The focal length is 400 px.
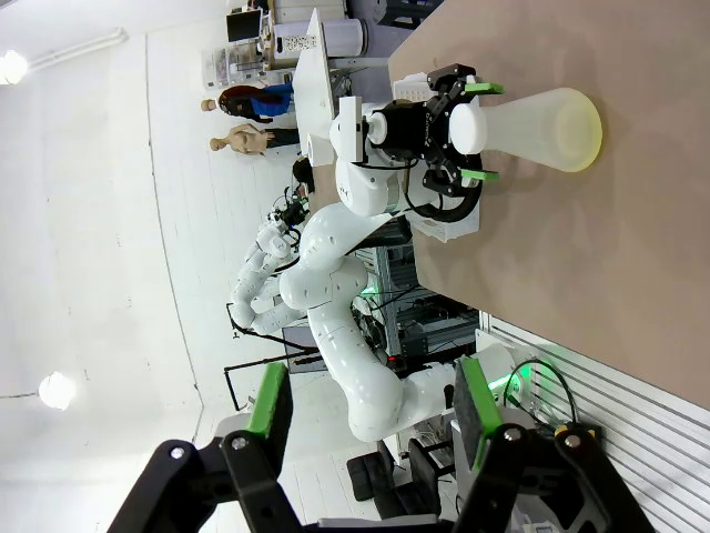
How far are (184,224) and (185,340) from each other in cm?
129.1

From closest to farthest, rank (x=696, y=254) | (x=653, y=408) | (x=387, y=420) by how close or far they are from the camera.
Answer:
(x=696, y=254) < (x=653, y=408) < (x=387, y=420)

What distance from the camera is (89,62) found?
3.52m

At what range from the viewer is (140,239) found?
156.87 inches

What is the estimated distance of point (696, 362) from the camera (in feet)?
0.97

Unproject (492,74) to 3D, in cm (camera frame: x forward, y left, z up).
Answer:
(55.8, -21.3, 30.9)

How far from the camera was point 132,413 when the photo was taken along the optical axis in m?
4.08

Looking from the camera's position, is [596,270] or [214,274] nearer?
[596,270]

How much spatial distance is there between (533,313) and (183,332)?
4.32m

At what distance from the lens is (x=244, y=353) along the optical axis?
14.696 feet

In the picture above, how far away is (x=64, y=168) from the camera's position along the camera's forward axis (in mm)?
3617

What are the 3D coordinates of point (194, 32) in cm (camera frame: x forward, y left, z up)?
(384.0, 187.0, 276.7)

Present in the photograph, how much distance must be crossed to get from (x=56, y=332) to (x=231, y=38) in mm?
3856

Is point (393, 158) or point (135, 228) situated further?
point (135, 228)

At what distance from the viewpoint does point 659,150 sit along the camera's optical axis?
0.31 meters

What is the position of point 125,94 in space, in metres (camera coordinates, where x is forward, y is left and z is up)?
(3.727, 2.595, 1.993)

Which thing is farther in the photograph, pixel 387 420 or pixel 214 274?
pixel 214 274

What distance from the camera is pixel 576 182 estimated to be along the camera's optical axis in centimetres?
44.5

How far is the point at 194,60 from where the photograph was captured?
12.811ft

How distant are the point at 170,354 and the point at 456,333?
3.45 meters

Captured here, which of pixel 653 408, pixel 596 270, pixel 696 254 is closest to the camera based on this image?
pixel 696 254

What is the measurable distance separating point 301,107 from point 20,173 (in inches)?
147.57

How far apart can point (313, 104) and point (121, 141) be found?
3.07 meters
